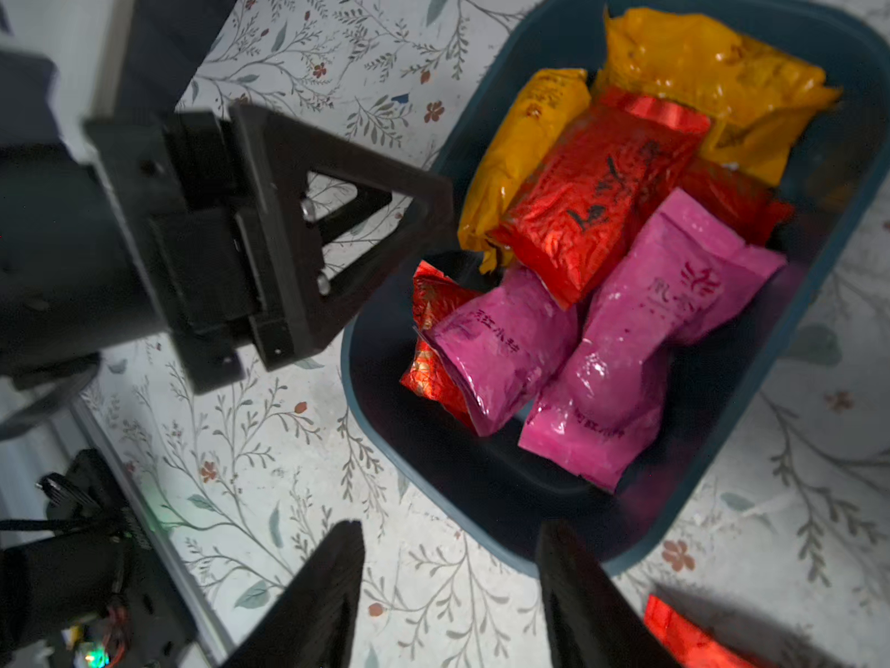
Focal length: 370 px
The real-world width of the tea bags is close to 51 mm.
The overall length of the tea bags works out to 96 mm.
